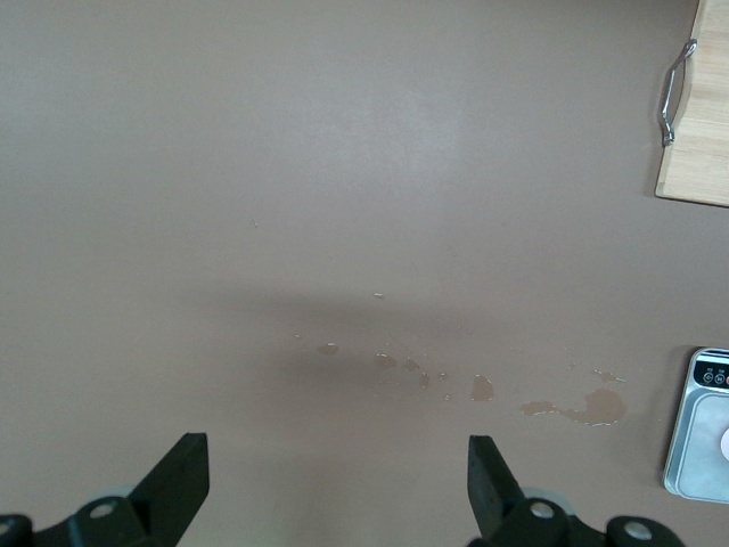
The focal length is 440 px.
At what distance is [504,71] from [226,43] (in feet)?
1.087

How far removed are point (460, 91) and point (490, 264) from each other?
21.3 centimetres

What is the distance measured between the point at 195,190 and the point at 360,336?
10.92 inches

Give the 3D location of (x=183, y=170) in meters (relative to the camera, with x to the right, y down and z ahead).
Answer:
(-0.228, -0.134, 0.545)

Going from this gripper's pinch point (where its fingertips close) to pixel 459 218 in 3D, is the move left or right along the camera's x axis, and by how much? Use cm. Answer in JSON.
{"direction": "right", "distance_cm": 12.4}

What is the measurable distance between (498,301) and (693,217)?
0.260 m

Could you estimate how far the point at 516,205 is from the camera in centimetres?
54.4

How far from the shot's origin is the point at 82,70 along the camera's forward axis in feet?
1.732

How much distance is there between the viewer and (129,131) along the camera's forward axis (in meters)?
0.538

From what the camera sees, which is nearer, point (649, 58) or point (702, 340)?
point (649, 58)

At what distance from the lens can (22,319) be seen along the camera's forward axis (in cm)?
57.8

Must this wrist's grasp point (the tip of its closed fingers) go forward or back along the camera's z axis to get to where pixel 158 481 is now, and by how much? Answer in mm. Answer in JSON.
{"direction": "back", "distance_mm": 47}

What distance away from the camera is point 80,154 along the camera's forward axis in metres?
0.544

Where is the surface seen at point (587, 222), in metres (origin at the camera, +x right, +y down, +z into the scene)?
(0.272, -0.069, 0.546)

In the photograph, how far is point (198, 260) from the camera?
0.562 metres

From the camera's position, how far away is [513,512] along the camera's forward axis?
0.354ft

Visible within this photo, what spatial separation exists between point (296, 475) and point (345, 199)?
380 mm

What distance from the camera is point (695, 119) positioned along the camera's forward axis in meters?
0.517

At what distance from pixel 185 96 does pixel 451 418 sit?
1.738 feet

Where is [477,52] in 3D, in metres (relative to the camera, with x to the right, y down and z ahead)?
(0.129, -0.266, 0.517)

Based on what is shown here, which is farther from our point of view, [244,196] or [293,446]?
[293,446]

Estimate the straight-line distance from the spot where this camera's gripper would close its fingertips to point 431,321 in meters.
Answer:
0.415

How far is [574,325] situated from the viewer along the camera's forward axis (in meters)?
0.566

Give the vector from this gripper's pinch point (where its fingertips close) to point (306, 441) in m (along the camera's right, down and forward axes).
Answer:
(-0.072, 0.159, 0.433)
